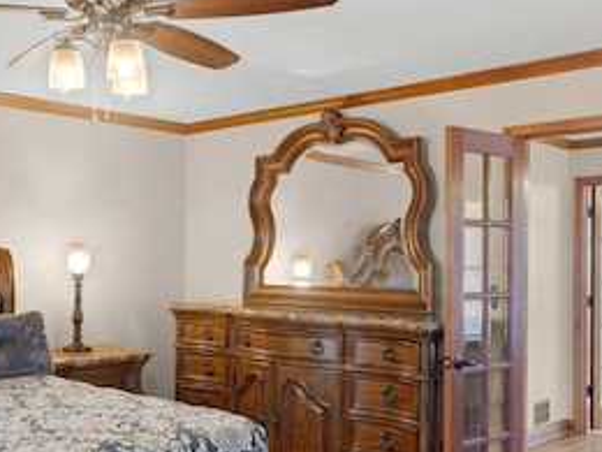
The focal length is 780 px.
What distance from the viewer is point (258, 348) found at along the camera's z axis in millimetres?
4760

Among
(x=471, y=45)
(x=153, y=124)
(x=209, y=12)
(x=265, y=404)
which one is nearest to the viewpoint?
(x=209, y=12)

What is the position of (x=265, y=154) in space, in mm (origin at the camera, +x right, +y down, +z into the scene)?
(-267, -480, 5403)

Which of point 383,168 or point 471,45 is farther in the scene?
point 383,168

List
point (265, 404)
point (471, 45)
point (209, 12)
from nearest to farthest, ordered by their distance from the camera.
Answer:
1. point (209, 12)
2. point (471, 45)
3. point (265, 404)

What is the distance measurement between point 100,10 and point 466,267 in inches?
95.3

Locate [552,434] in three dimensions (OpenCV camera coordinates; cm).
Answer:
(195, 168, 663)

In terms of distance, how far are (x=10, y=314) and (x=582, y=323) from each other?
4654 mm

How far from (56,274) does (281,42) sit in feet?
7.21

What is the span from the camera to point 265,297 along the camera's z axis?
5.20 meters

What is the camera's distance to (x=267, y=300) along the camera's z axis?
5177 millimetres

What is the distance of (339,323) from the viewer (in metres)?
4.39

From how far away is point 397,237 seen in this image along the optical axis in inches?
184

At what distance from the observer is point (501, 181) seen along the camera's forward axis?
4.40 metres

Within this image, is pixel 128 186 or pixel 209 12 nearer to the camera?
pixel 209 12

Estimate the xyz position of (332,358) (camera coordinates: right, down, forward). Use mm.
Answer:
(155, 743, 4447)

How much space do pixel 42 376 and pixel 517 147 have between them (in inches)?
108

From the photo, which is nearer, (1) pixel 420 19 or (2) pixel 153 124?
(1) pixel 420 19

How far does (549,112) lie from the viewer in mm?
4300

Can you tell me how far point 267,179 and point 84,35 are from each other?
2.74 m

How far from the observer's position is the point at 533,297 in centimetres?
647

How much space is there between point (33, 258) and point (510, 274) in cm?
280

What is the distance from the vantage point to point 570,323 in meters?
6.86
